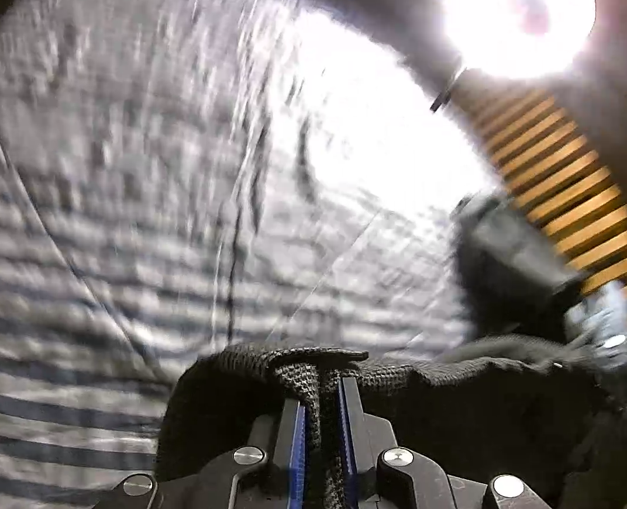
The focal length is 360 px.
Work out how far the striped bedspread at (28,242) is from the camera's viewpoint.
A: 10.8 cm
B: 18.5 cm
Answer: B: 18.5 cm
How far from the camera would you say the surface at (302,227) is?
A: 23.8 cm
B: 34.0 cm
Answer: B: 34.0 cm
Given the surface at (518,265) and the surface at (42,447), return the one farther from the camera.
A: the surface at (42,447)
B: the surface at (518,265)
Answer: B: the surface at (518,265)
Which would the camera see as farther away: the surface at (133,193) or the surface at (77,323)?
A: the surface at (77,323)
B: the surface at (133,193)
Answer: B: the surface at (133,193)
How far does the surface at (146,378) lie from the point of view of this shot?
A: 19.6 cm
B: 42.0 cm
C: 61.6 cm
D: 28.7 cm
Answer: A: 19.6 cm
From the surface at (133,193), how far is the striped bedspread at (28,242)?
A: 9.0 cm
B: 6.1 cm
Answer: A: 9.0 cm
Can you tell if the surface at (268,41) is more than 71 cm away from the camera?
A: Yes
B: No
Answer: B: No
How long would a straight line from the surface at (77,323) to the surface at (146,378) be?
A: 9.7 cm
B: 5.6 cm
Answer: B: 5.6 cm
